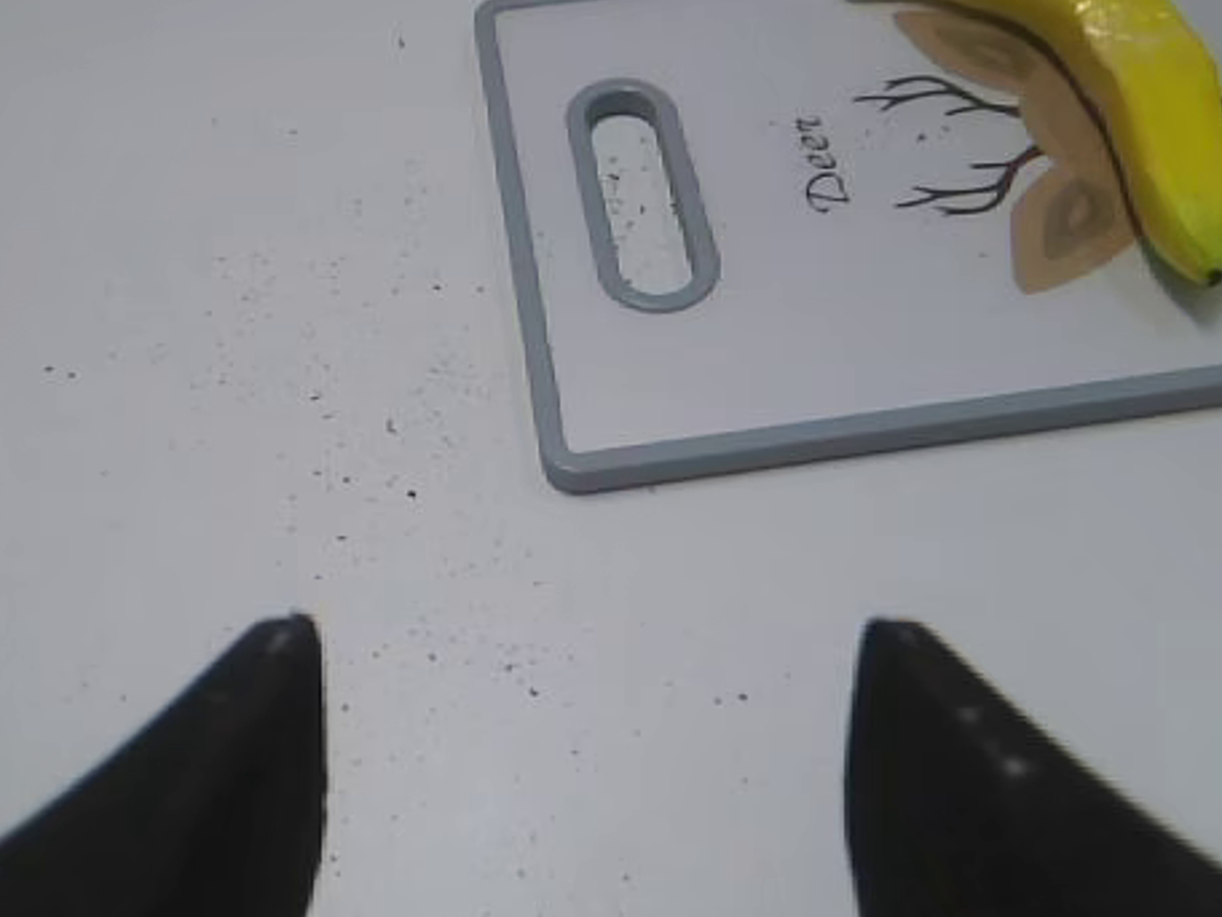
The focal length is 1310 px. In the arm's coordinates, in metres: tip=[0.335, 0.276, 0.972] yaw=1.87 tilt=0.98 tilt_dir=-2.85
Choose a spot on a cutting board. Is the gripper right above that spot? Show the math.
Cutting board: at (861, 245)
Where the gripper would land: below the image
Offset right in the image: about 0.096 m
Offset up in the image: about 0.241 m
Image right, in the arm's axes = (cos(yaw), sin(yaw)) = (cos(1.87), sin(1.87)) = (-0.295, 0.956)
Image up, in the arm's axes = (-sin(yaw), cos(yaw)) = (-0.956, -0.295)
Move = offset right * image right + offset up * image up = 0.096 * (-0.295, 0.956) + 0.241 * (-0.956, -0.295) = (-0.259, 0.021) m
Goal = tip + move = (0.335, 0.276) + (-0.259, 0.021) = (0.076, 0.297) m
Distance to move = sqrt((-0.259)^2 + 0.021^2) = 0.260 m
Lined up (within 0.02 m)? 0.260 >= 0.02, so no
